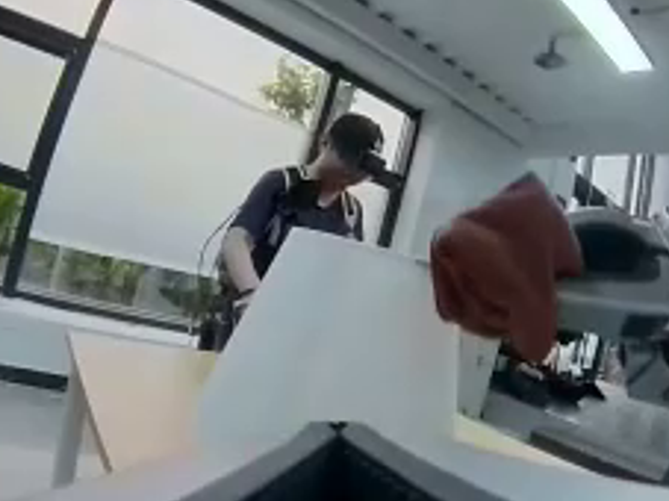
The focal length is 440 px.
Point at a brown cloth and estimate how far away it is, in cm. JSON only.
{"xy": [499, 260], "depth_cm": 21.8}
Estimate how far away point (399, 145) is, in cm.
375.2
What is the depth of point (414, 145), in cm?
381.0
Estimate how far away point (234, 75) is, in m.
2.956
